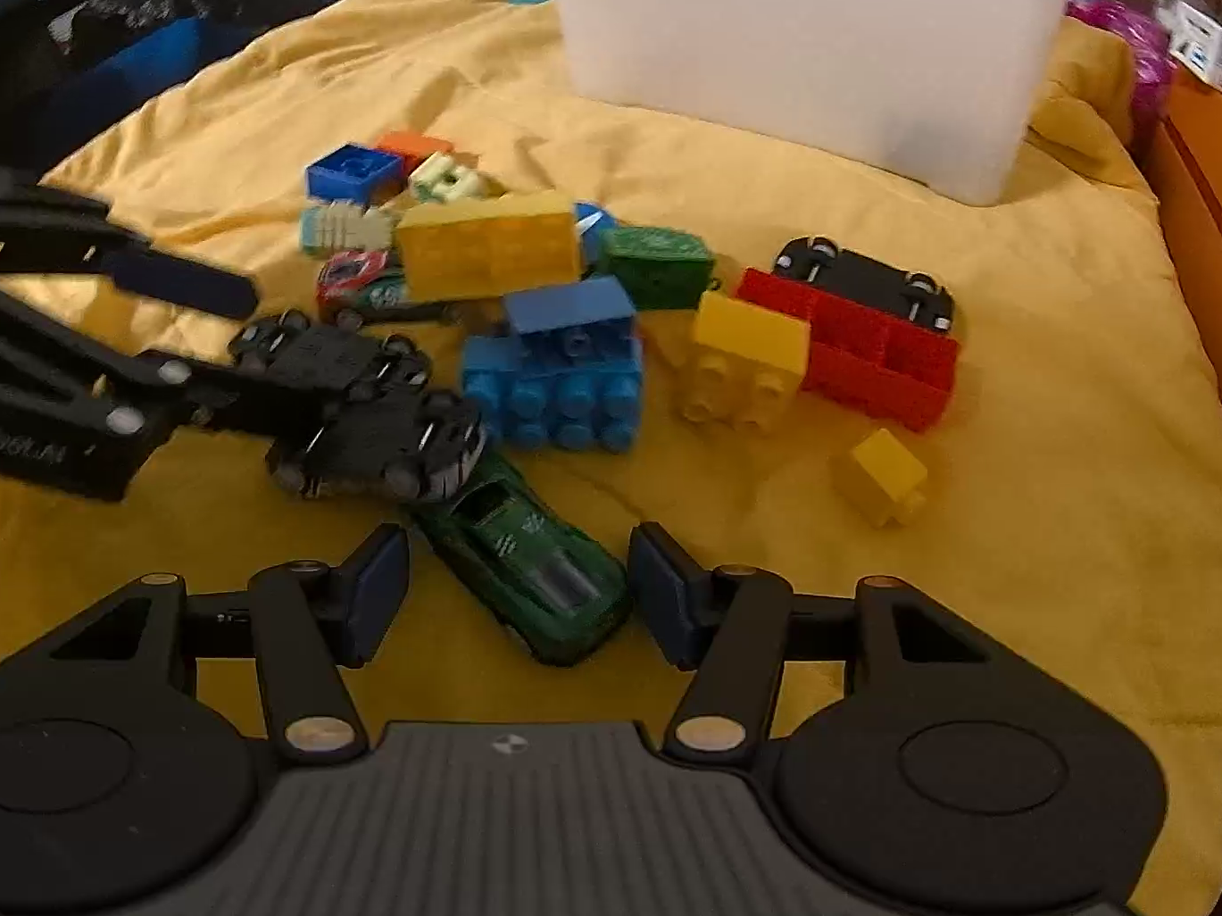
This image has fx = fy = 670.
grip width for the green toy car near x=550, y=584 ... 2.7 cm
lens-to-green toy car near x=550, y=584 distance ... 14.4 cm
